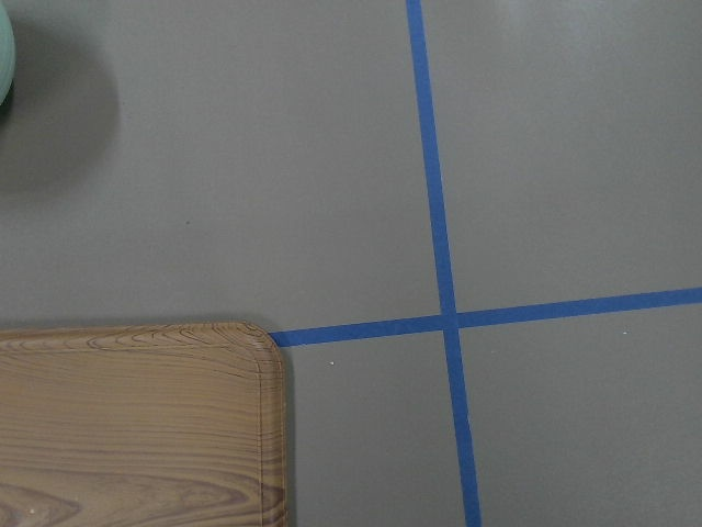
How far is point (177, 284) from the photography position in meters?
0.333

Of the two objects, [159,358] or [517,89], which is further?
[517,89]

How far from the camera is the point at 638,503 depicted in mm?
326

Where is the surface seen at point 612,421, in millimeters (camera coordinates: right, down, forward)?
(170, 100, 331)

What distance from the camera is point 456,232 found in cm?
34.0

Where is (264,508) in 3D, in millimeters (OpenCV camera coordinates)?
(-52, 146, 307)

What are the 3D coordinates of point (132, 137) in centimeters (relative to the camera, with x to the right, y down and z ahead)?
(-14.7, -8.6, 34.1)

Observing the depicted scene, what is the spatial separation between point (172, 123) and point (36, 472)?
23.4 cm

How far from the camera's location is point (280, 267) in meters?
0.335

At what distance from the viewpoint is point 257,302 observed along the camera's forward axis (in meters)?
0.333

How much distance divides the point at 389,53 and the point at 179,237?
18.9cm

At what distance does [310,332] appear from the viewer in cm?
33.0

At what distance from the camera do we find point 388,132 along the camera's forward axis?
1.131 feet

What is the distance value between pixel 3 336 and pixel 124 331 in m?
0.076

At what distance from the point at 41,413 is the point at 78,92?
20.9 centimetres

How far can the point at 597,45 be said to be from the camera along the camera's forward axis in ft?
1.157

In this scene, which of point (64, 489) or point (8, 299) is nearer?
point (64, 489)

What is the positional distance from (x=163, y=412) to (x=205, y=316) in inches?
2.47

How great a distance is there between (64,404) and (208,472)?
98 millimetres

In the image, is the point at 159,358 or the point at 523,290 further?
the point at 523,290

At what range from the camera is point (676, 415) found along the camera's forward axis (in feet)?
1.090
